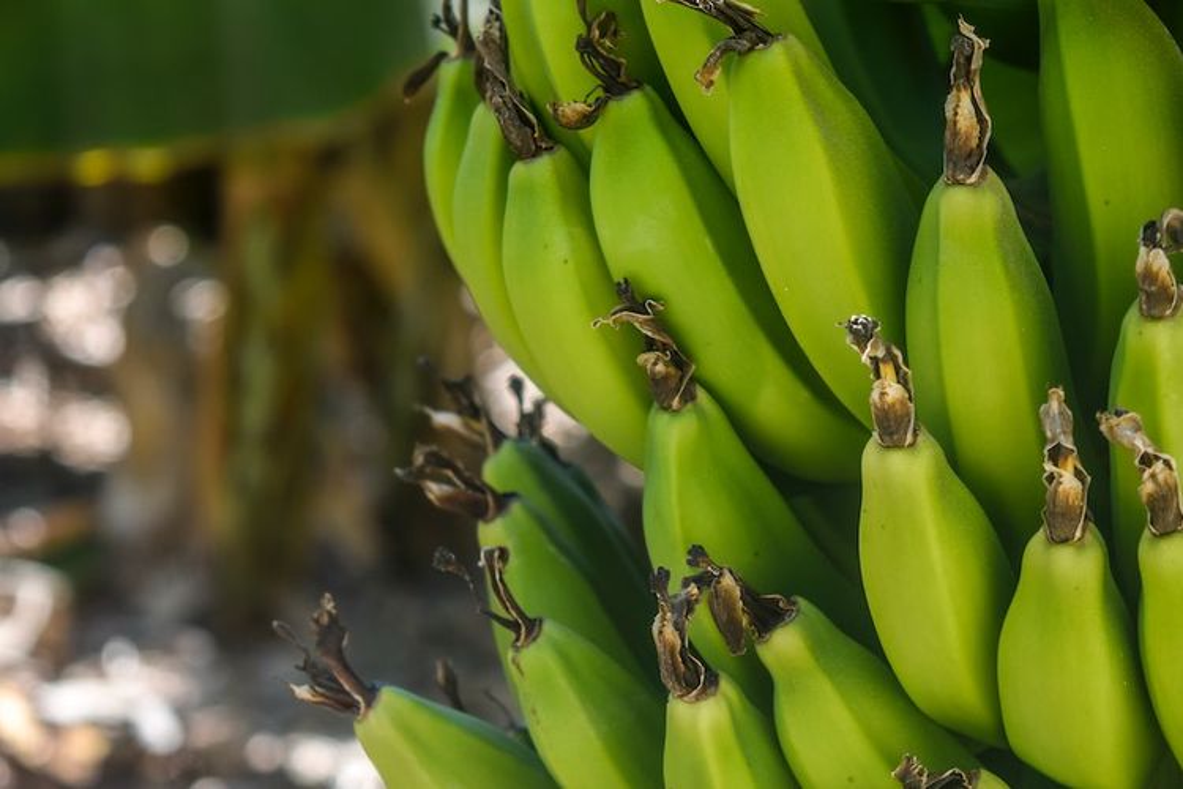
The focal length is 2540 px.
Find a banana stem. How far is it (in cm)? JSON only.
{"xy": [966, 111], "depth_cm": 58.7}
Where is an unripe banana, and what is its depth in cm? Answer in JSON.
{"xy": [983, 319], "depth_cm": 60.0}
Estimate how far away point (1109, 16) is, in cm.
61.6
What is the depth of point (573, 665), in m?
0.674
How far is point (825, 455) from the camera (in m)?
0.670
